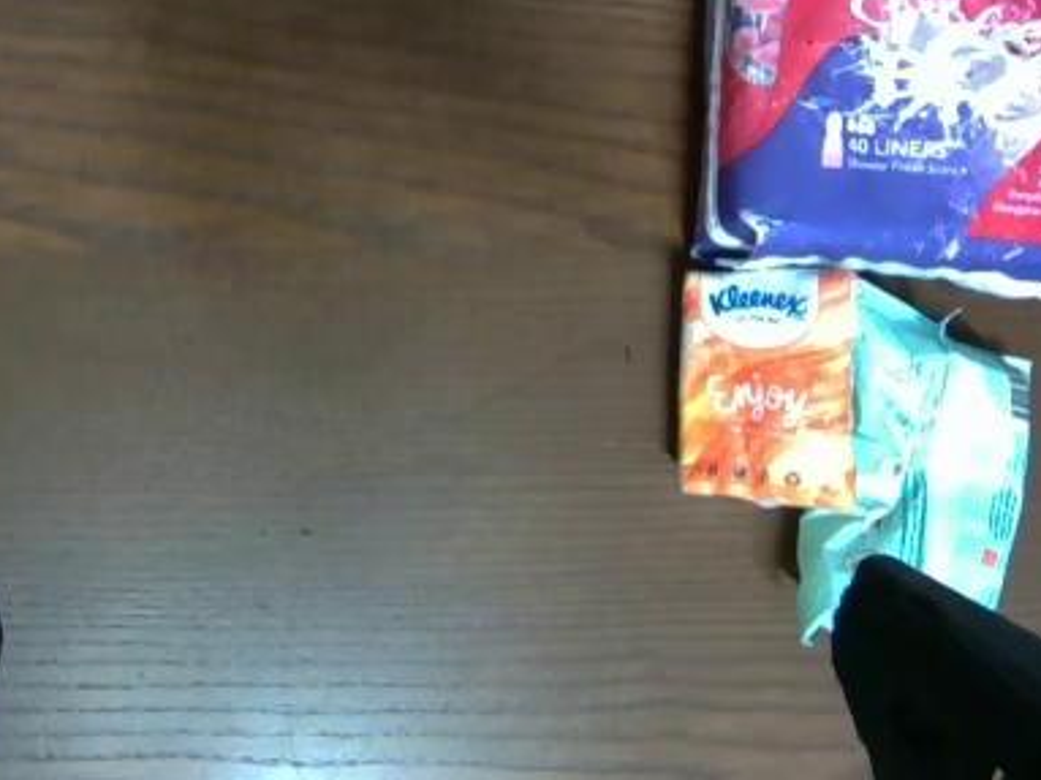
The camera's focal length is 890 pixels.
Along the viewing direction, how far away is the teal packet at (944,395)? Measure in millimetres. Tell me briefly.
Depth: 286 millimetres.

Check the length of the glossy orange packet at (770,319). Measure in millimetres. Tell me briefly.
Roughly 73 millimetres at its longest.

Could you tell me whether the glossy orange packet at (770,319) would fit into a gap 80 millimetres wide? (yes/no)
Yes.

